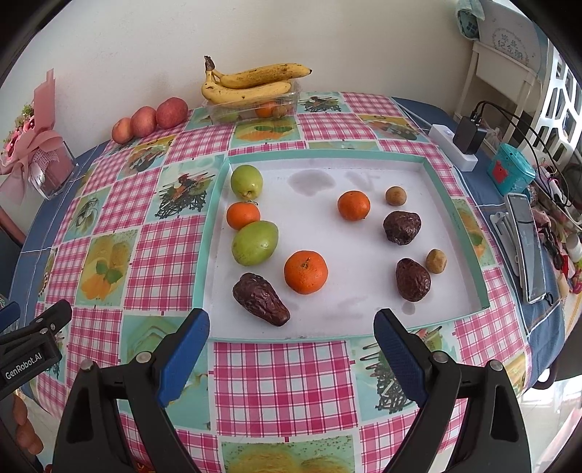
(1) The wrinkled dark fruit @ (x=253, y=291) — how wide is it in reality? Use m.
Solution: A grasp on the wrinkled dark fruit @ (x=253, y=291) requires a jaw opening of about 0.028 metres.
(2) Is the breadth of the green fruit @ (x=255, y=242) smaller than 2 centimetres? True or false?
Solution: false
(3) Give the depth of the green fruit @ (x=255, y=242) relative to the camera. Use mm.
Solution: Along the camera's viewing axis, the green fruit @ (x=255, y=242) is 199 millimetres out.
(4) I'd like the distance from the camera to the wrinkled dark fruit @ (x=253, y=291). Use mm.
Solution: From the viewpoint of this photo, the wrinkled dark fruit @ (x=253, y=291) is 178 millimetres away.
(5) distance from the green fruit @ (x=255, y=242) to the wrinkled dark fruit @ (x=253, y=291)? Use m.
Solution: A straight line from the green fruit @ (x=255, y=242) to the wrinkled dark fruit @ (x=253, y=291) would be 0.046 metres long.
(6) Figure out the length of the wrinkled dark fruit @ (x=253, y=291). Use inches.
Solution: Physically, the wrinkled dark fruit @ (x=253, y=291) is about 2.1 inches in length.
